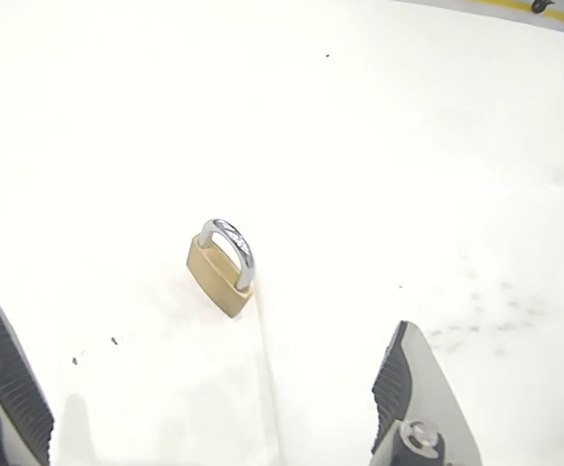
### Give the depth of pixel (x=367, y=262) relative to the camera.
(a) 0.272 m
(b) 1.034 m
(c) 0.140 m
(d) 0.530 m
(a)

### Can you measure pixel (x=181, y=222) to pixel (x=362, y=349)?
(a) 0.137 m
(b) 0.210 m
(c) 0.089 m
(a)

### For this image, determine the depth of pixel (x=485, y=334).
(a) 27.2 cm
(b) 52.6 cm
(a)

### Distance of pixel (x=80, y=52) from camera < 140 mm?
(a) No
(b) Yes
(a)

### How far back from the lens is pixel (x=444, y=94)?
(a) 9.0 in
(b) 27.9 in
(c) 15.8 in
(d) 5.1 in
(c)

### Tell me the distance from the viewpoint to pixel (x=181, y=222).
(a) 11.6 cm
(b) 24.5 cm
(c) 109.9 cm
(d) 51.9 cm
(b)

